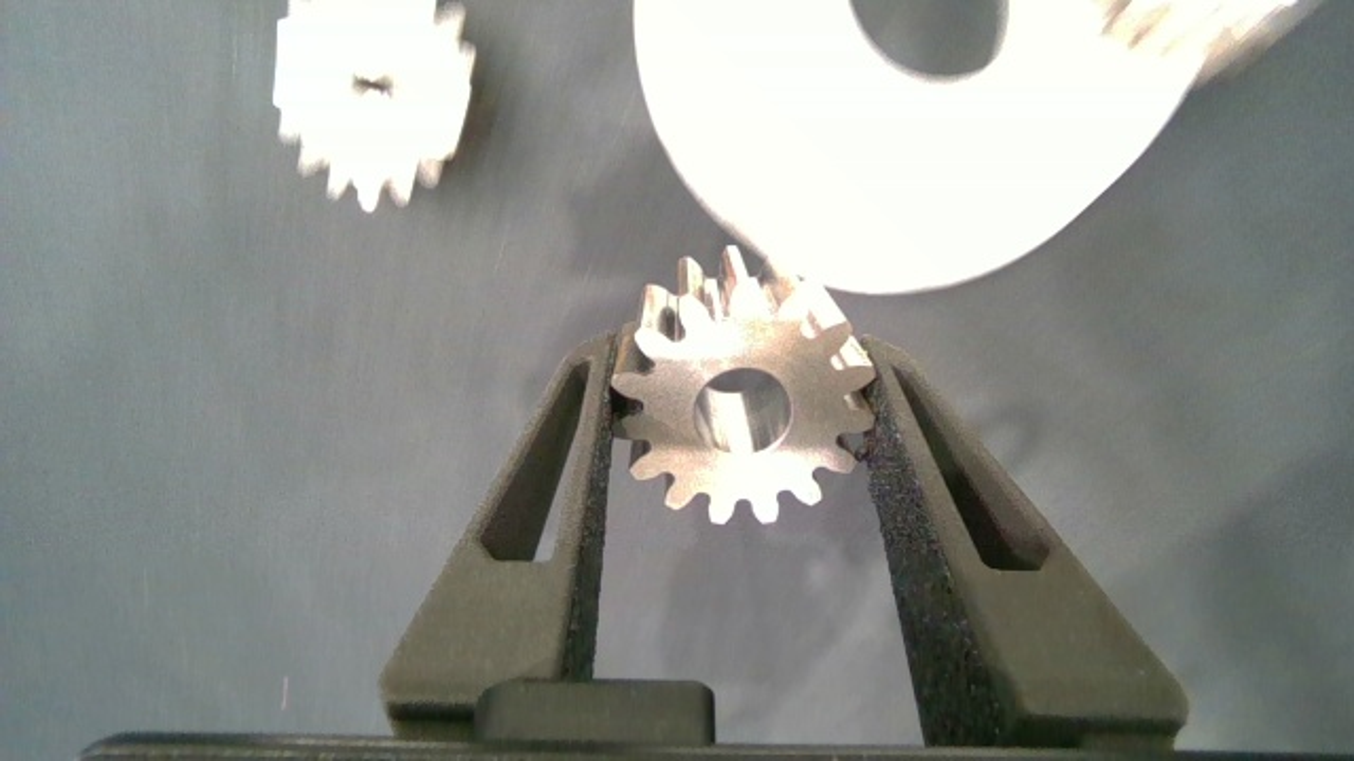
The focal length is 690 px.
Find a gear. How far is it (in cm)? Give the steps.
Pixel: (707, 345)
Opposite edges: (624, 342), (840, 439)
Apparent span = sqrt((840 - 624)**2 + (439 - 342)**2) = 237 px
Physical span ~ 3.8 cm
Distance = focal length * physical span / apparent span = 690 * 3.8 / 237 = 11.1 cm
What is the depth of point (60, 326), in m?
0.186
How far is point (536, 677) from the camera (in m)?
0.065
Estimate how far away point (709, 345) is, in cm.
10.3
